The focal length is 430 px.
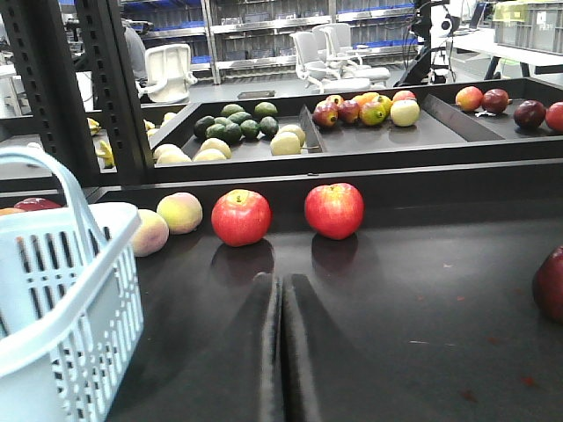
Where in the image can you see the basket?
(62, 300)

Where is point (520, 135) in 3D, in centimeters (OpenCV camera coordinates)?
(63.6, -16.3, 115.6)

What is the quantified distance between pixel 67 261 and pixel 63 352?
198 mm

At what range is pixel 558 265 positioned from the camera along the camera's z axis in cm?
47.7

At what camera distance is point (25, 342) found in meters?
0.276

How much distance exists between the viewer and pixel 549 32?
1.990m

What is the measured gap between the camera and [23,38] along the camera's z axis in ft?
2.530

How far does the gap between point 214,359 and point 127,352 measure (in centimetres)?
41.5

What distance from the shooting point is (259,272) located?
65.4 centimetres

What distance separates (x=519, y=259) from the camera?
62.6 centimetres

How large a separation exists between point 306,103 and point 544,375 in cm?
127.3

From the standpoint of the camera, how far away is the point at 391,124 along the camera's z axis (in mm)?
1383

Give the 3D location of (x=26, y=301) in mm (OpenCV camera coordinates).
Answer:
(-287, 119, 502)

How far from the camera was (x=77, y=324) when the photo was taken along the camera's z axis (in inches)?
12.87

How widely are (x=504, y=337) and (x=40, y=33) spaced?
87.5 cm

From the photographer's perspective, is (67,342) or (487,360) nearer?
(67,342)

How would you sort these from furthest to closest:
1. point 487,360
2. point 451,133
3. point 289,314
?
point 451,133 > point 487,360 > point 289,314

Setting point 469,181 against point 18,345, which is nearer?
point 18,345

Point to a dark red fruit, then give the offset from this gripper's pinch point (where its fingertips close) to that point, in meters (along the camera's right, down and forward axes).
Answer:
[550, 281], offset (0.297, 0.062, 0.360)
